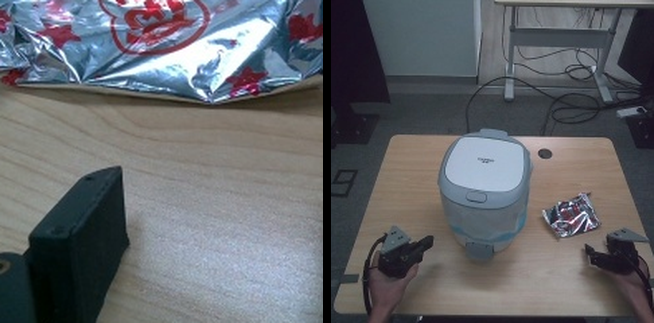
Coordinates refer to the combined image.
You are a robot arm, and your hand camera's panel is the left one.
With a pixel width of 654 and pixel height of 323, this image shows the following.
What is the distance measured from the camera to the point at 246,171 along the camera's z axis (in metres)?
0.11

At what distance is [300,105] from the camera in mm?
126

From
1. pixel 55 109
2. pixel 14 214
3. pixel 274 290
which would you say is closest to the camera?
pixel 274 290

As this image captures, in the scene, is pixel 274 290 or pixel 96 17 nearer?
pixel 274 290

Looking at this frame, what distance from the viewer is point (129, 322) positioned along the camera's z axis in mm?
95

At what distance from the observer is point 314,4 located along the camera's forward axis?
123 mm

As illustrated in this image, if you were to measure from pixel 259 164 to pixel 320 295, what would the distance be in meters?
0.04

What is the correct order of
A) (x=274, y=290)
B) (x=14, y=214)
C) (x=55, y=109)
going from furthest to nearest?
(x=55, y=109), (x=14, y=214), (x=274, y=290)

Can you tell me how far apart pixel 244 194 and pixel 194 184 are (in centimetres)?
1.6

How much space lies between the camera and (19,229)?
0.369ft

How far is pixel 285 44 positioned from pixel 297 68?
0.01 meters

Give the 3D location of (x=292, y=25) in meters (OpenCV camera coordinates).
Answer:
(0.048, -0.049, 0.127)

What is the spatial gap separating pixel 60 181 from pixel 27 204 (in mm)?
12

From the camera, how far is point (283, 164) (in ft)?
0.37

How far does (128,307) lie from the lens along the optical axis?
0.10 meters

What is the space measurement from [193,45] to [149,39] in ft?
0.06

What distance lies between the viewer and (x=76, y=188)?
0.08 meters

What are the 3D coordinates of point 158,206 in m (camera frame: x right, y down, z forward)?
(-0.001, 0.014, 0.111)

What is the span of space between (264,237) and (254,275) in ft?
0.04

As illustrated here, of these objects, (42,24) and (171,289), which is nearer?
(171,289)

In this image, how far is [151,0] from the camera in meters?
0.15

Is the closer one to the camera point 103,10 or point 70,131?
point 70,131

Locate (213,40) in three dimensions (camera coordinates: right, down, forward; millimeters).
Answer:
(20, -47, 139)
